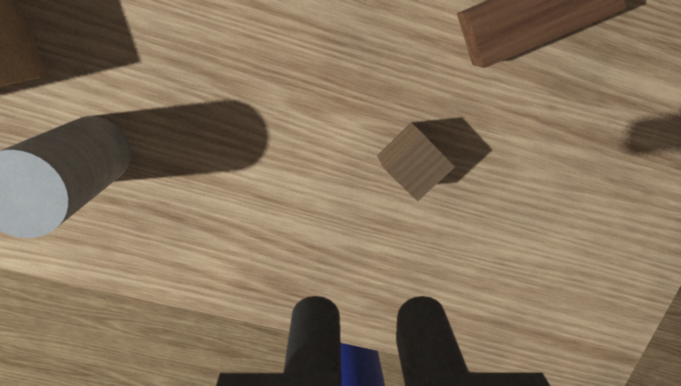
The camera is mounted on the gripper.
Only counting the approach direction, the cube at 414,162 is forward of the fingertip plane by 0.140 meters.
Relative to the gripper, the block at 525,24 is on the right.
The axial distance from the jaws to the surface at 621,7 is 0.151 meters.
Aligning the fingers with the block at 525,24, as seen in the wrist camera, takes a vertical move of 0.080 meters up.
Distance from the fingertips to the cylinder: 0.149 meters.
